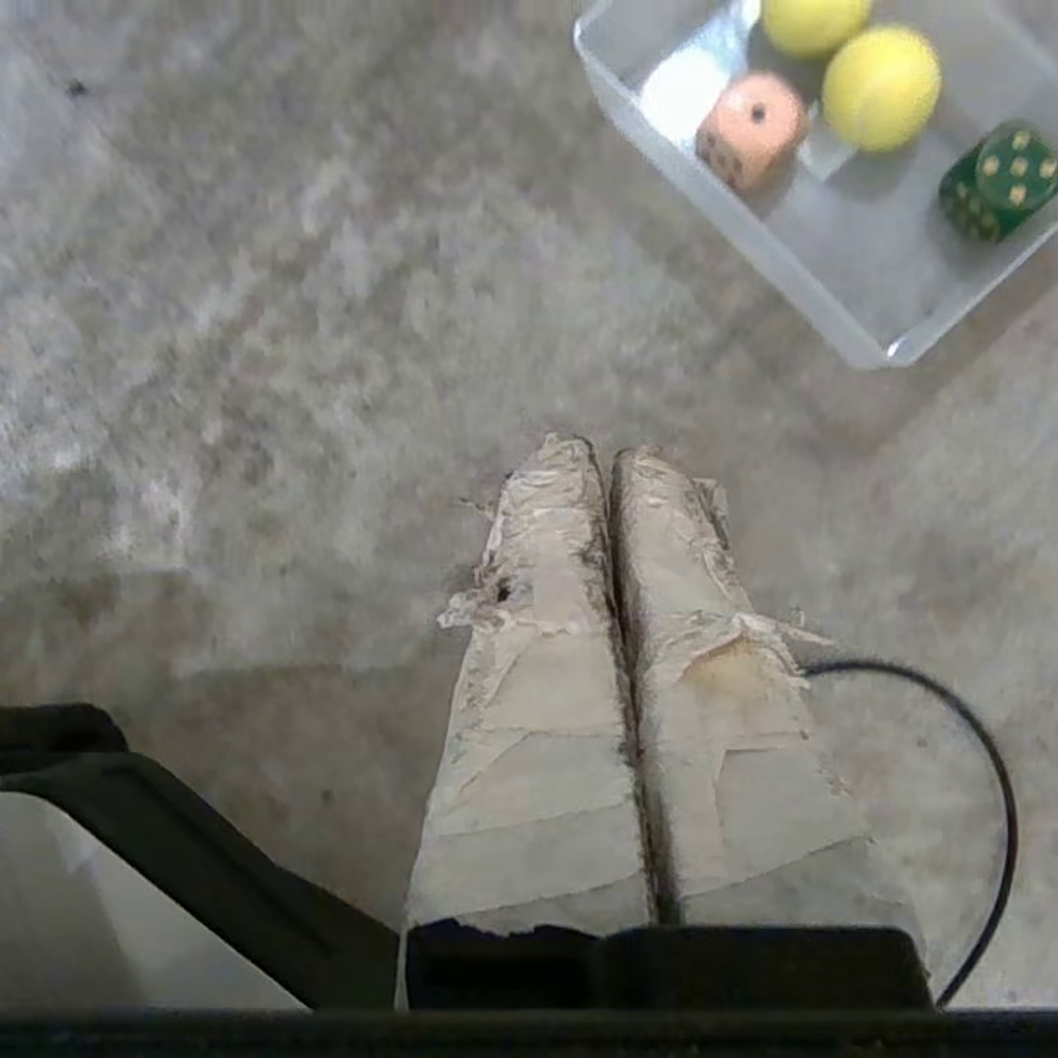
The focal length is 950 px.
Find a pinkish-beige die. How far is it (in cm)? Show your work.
Location: (748, 130)
Edges: (719, 98), (788, 161)
Apparent size = sqrt((788 - 719)^2 + (161 - 98)^2) = 93 px
Physical size: about 5.5 cm
Depth = focal length * physical size / apparent size = 950 * 5.5 / 93 = 56.2 cm
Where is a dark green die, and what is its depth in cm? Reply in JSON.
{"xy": [1002, 181], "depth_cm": 53.4}
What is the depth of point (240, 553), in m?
0.618
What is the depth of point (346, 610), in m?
0.611
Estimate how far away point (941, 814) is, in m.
0.578
